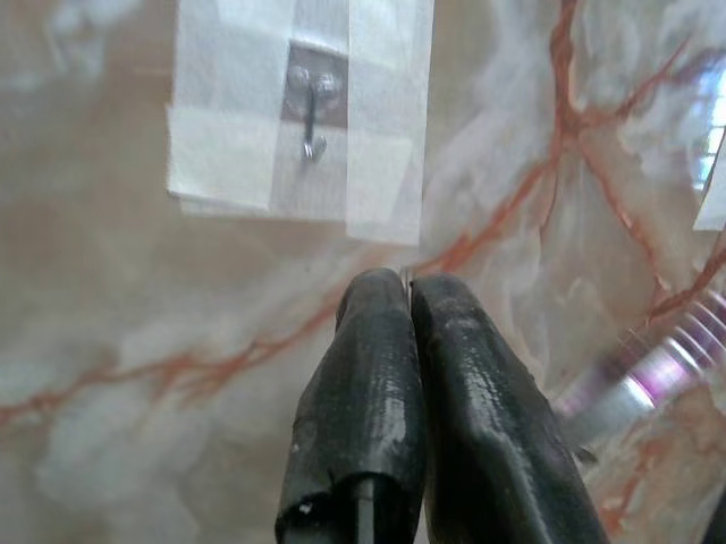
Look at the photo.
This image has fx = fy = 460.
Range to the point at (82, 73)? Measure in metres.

The camera is 0.117 metres from the point at (82, 73).

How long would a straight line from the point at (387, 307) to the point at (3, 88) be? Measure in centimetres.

About 11.2 centimetres.

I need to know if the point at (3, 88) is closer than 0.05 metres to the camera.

no

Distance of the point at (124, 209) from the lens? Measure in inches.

About 5.2 inches from the camera.

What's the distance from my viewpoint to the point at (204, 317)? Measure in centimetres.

Close to 15.4 centimetres.

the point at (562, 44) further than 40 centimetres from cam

no

